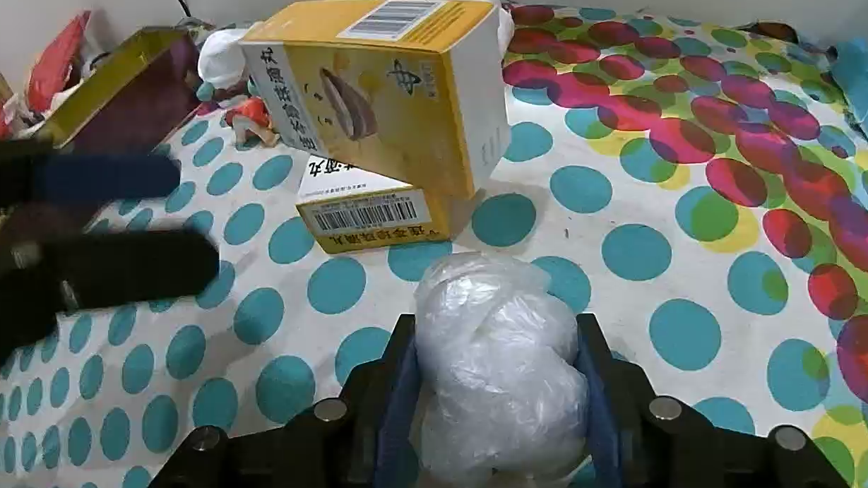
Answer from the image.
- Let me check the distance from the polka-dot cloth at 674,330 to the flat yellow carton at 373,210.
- The actual distance between the polka-dot cloth at 674,330 and the flat yellow carton at 373,210 is close to 0.105 meters.
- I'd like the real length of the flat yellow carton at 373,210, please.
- Tip to tip, the flat yellow carton at 373,210 measures about 0.053 meters.
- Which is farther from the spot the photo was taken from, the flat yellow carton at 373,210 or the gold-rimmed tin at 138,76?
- Of the flat yellow carton at 373,210 and the gold-rimmed tin at 138,76, the more distant from the viewpoint is the gold-rimmed tin.
